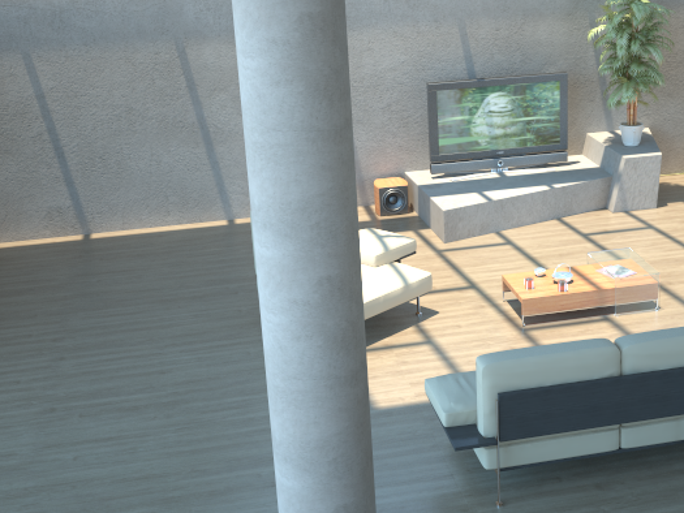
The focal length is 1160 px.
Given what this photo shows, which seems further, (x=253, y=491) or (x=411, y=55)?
(x=411, y=55)

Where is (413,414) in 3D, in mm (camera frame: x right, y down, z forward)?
(509, 1118, 8181)

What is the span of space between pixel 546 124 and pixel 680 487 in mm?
6315

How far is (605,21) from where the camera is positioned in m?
12.7

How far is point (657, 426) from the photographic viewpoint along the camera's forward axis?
7.07 metres

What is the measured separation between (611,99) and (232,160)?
4144 mm

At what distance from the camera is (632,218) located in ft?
39.4

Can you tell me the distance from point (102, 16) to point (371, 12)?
277 centimetres

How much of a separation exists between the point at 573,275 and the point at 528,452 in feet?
10.4

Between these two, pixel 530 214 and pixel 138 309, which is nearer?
pixel 138 309

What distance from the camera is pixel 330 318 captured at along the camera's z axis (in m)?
4.15

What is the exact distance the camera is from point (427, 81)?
41.6 ft

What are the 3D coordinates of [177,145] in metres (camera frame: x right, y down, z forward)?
(-1.73, -1.19, 12.49)

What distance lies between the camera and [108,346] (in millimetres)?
9719

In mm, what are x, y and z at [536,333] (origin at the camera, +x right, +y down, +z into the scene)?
(1584, 634, 9346)

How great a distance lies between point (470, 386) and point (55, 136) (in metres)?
6.62

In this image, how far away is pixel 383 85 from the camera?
1261 cm

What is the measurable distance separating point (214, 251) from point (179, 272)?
62 centimetres

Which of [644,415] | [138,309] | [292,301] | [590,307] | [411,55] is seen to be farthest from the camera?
[411,55]

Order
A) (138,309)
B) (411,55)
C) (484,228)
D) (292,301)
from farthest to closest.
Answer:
1. (411,55)
2. (484,228)
3. (138,309)
4. (292,301)

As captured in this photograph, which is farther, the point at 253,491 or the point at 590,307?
the point at 590,307

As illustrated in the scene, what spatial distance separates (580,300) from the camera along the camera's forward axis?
9.51 metres

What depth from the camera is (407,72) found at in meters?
12.6
